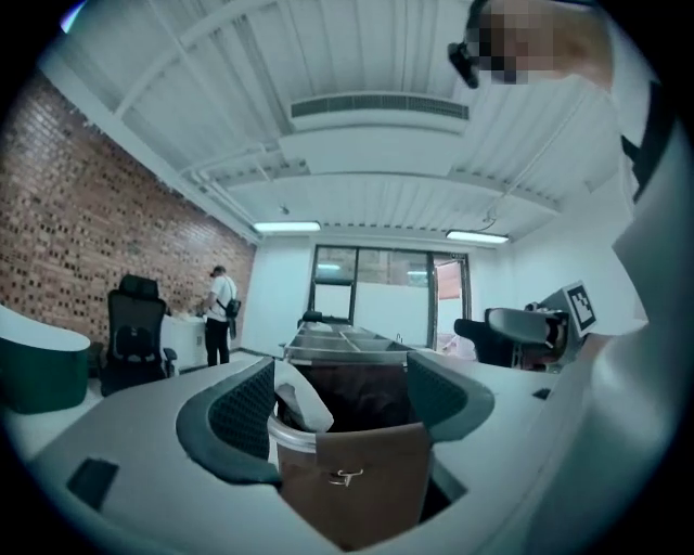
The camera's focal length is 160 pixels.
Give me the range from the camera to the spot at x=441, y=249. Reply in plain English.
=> In camera coordinates, the spot at x=441, y=249 has a depth of 11.4 feet.
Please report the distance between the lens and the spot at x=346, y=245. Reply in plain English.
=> The distance between the lens and the spot at x=346, y=245 is 12.3 feet.
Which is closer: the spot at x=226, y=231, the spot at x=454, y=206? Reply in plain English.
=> Comparing how far the spot at x=226, y=231 and the spot at x=454, y=206 are from the camera, the nearer is the spot at x=454, y=206.
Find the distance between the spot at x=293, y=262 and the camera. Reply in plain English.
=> The camera sees the spot at x=293, y=262 at a depth of 11.8 feet.
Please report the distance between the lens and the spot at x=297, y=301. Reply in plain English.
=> Seen from the camera, the spot at x=297, y=301 lies at a depth of 11.2 feet.
